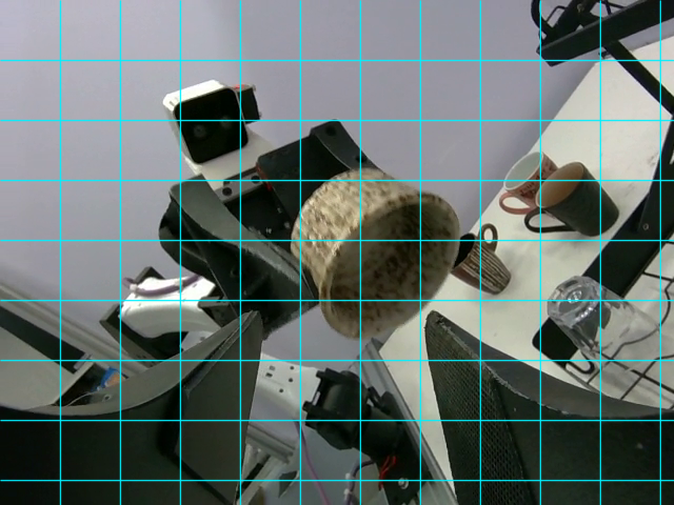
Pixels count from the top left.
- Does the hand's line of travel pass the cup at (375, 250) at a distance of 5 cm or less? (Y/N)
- Y.
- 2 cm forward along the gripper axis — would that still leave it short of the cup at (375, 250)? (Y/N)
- Y.
